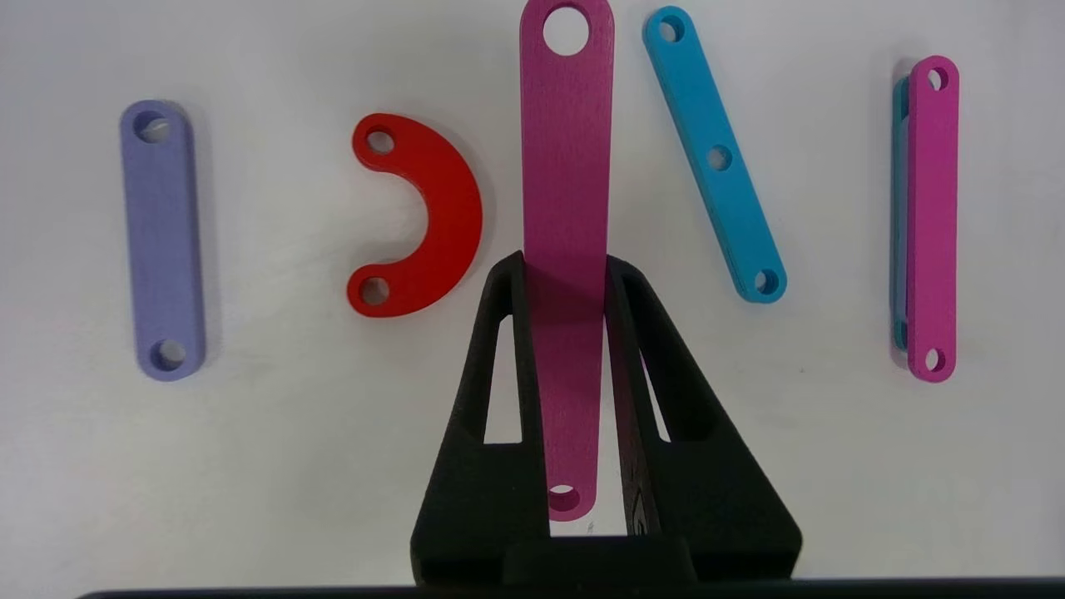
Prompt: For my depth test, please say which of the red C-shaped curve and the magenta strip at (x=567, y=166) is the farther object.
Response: red C-shaped curve

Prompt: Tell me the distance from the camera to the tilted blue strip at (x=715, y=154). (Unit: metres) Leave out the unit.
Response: 0.206

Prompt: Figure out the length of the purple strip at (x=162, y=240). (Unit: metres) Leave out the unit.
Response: 0.088

